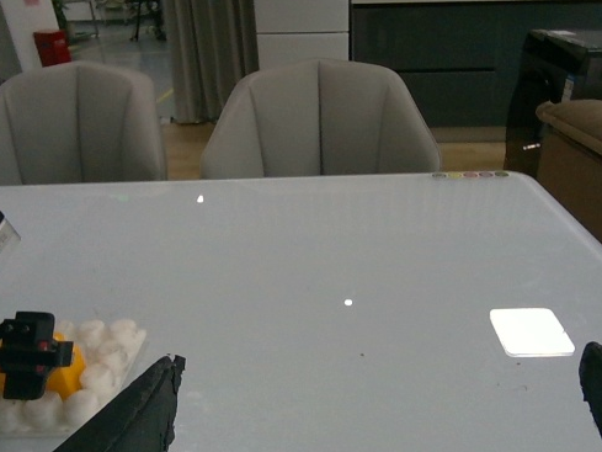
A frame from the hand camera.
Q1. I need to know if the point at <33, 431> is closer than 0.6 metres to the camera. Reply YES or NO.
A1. YES

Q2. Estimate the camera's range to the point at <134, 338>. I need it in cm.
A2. It's roughly 48.9 centimetres from the lens.

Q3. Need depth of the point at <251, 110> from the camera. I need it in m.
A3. Somewhere near 1.008 metres.

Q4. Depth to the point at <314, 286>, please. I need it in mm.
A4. It's 590 millimetres away.

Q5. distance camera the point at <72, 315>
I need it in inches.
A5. I'd say 21.6 inches.

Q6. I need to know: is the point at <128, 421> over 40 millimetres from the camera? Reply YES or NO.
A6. YES

